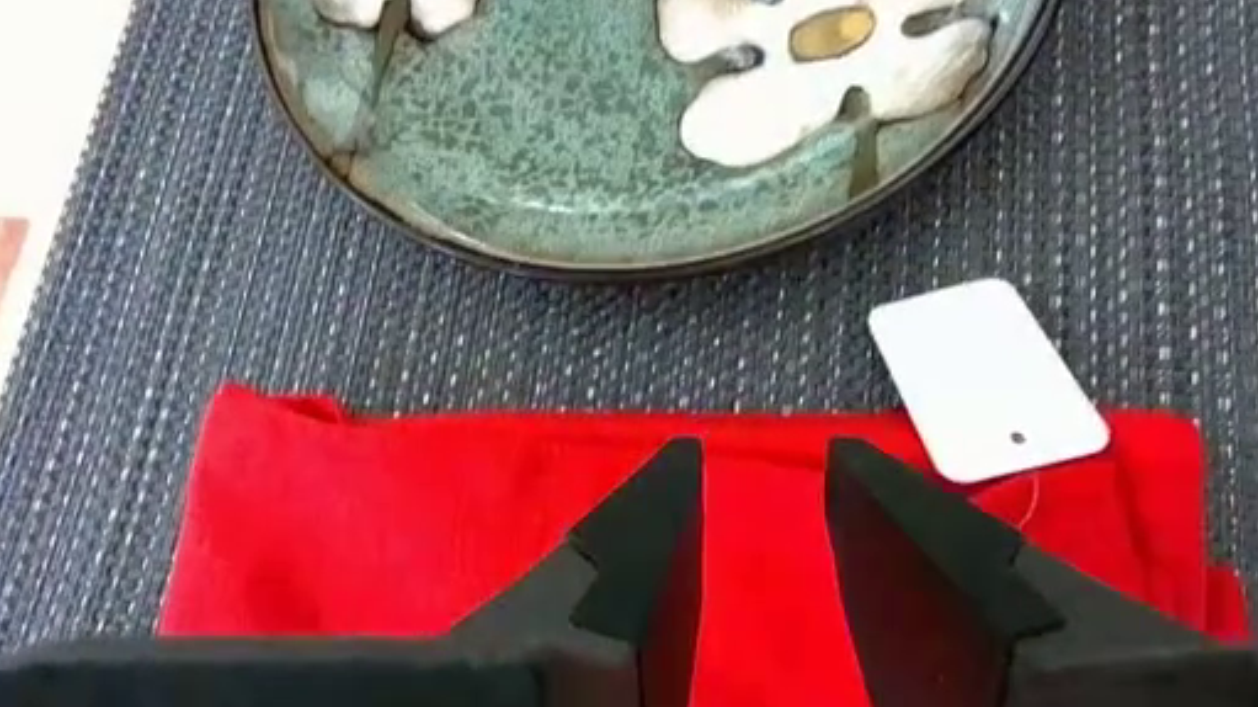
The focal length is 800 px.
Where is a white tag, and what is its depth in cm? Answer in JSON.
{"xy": [1008, 420], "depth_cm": 16.3}
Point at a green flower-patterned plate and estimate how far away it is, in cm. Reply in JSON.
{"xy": [619, 77], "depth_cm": 19.2}
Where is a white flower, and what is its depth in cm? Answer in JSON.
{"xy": [830, 38], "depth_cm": 18.7}
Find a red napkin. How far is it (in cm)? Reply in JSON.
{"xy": [368, 523], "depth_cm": 17.6}
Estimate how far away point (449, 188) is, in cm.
18.3
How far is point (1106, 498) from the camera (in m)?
0.157
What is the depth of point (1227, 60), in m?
0.190
